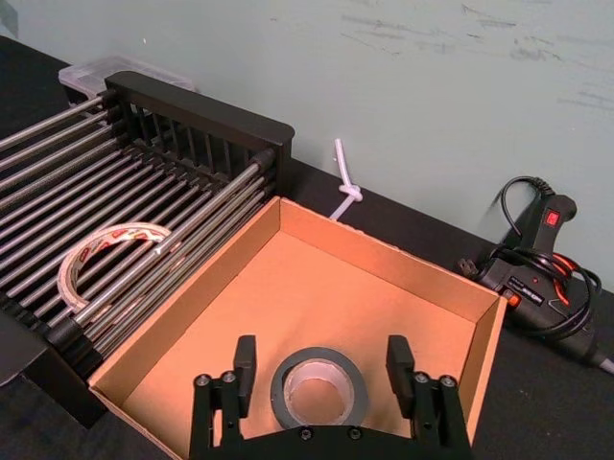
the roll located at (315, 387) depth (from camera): 255 mm
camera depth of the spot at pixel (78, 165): 377 mm
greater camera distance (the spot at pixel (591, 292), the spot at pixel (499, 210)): the spot at pixel (499, 210)
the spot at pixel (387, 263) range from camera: 309 mm
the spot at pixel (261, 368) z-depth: 263 mm
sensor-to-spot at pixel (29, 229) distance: 328 mm
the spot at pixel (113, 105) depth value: 382 mm
